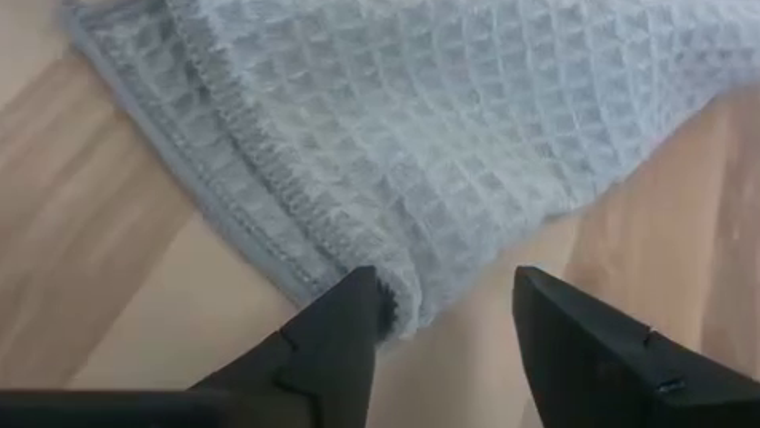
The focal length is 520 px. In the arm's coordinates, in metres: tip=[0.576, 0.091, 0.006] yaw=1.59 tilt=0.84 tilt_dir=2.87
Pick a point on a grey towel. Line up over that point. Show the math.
Grey towel: at (396, 88)
Going straight down, the gripper lands at: (431, 293)
Gap right in the image ≈ -0.010 m
Gap up in the image ≈ 0.048 m
Image right, in the arm's axes = (cos(yaw), sin(yaw)) = (cos(1.59), sin(1.59)) = (-0.019, 1.000)
Image up, in the arm's axes = (-sin(yaw), cos(yaw)) = (-1.000, -0.019)
Move = gap right · image right + gap up · image up = -0.010 · (-0.019, 1.000) + 0.048 · (-1.000, -0.019) = (-0.048, -0.011) m
New position = tip + move = (0.576, 0.091) + (-0.048, -0.011) = (0.528, 0.080) m
Length of the move = √((-0.048)² + (-0.011)²) = 0.049 m
Lined up before moving (within 0.02 m)? 0.049 ≥ 0.02, so no
